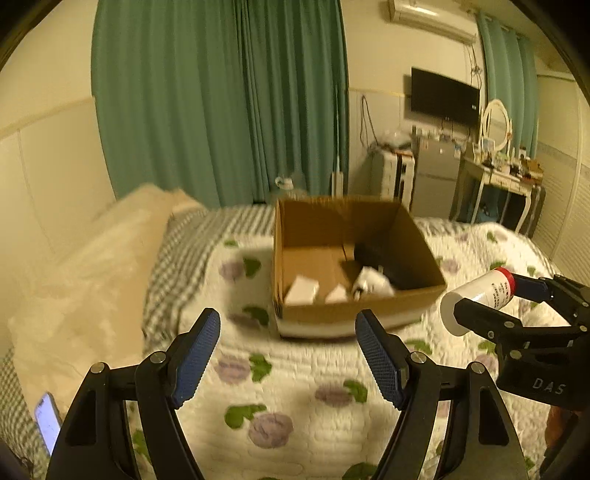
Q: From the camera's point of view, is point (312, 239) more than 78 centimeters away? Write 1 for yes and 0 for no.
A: 0
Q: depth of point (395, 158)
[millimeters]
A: 1448
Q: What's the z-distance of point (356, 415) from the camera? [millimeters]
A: 212
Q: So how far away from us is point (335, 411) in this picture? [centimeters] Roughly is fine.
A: 22
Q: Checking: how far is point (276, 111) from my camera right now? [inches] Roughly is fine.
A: 73
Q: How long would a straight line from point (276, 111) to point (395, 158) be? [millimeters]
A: 1173
